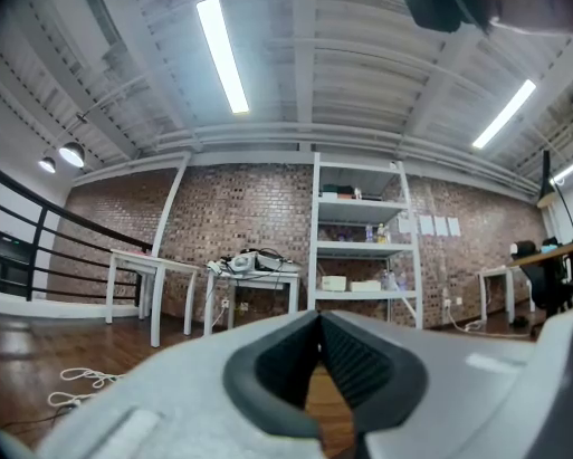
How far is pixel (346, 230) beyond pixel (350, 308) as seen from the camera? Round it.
Pixel (346, 230) is 0.3 m farther back.
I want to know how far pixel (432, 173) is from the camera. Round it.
I'd estimate 2.0 m.
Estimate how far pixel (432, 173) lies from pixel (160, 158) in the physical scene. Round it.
About 4.3 m apart.
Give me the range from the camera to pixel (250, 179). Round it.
The camera is 2.2 m from pixel (250, 179).
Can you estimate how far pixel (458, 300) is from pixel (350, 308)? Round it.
~1.5 m
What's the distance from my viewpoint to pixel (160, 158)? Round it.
I'd estimate 2.3 m.
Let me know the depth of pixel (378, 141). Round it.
Its depth is about 1.8 m.
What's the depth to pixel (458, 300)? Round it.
Roughly 1.4 m from the viewpoint.
